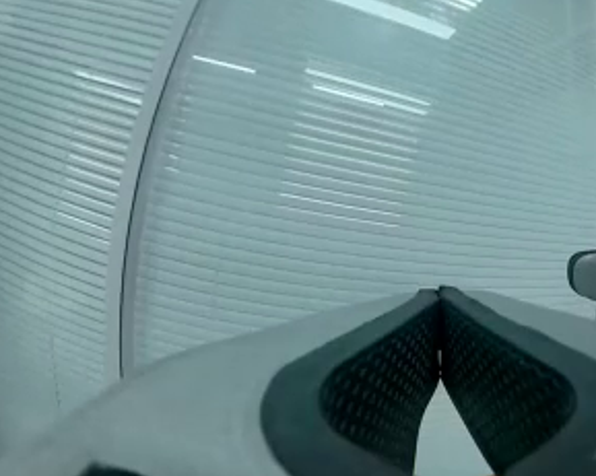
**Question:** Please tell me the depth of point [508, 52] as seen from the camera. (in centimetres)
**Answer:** 51.2 centimetres

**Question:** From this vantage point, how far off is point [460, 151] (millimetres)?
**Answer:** 559 millimetres

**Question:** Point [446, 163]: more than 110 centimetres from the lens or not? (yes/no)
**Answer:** no

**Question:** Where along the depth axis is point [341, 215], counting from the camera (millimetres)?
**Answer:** 588 millimetres

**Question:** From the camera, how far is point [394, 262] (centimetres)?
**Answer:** 60.2 centimetres

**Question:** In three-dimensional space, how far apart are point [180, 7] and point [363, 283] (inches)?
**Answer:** 25.2 inches

